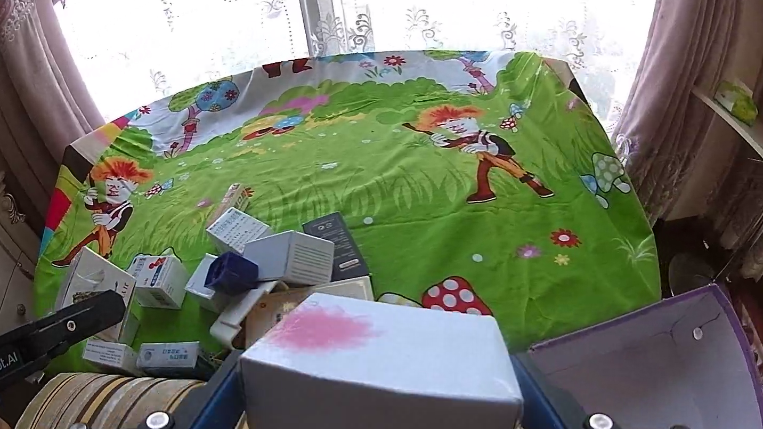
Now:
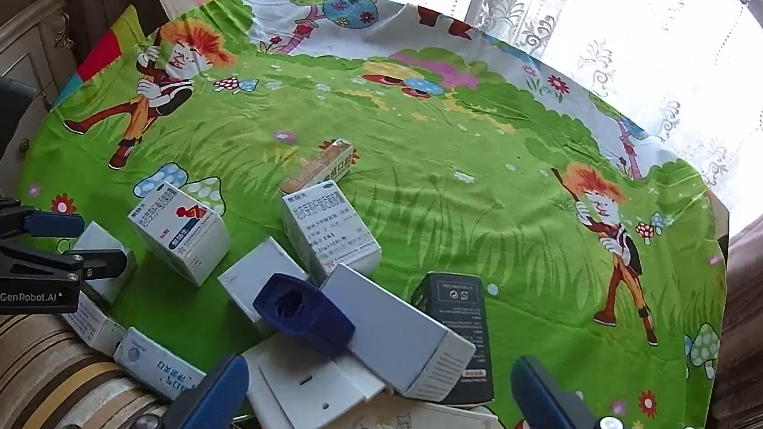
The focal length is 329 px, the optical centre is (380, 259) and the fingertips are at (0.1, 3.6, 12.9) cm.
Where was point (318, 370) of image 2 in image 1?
[244, 296]
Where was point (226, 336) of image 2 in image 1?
[204, 325]
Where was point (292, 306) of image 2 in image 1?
[220, 271]
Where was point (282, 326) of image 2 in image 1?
[216, 282]
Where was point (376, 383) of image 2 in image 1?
[272, 283]
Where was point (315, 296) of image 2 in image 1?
[226, 256]
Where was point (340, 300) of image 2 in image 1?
[249, 260]
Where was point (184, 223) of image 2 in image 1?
[155, 270]
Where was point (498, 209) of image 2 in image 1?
[360, 172]
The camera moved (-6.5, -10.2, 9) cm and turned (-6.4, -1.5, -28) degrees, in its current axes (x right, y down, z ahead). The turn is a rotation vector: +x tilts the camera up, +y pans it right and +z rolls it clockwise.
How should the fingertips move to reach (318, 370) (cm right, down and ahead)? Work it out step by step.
Same point in image 1: (244, 296)
Lens distortion: small
Corrected for the turn = (244, 296) rotated by (6.4, 1.5, 28) degrees = (260, 195)
Shift in y = 195 - 370 = -175 px
Pixels from centre = 195 - 259 = -64 px
Depth = (focal length * move down - pixels from centre * move ahead) / shift = (329 * (-10.2) - (-64) * 9) / (-175) = (-3355.8 - (-576)) / (-175) = -2779.8 / (-175) = 15.9 cm
Right of the camera ≈ -3.2 cm
Down from the camera ≈ 5.7 cm
Offset = (right, down, depth) - fingertips = (-3.2, 5.7, 15.9) - (0.1, 3.6, 12.9) = (-3.3, 2.1, 3.0) cm
Would closing now pinch that exact spot? no
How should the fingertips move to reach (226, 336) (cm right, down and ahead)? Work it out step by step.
Same point in image 1: (204, 325)
Lens distortion: too large to triangulate
Depth by eye ≈ 19.8 cm
Right of the camera ≈ -10.3 cm
Down from the camera ≈ 5.1 cm
Offset = (right, down, depth) - fingertips = (-10.3, 5.1, 19.8) - (0.1, 3.6, 12.9) = (-10.4, 1.5, 6.9) cm
Would closing now pinch that exact spot? no
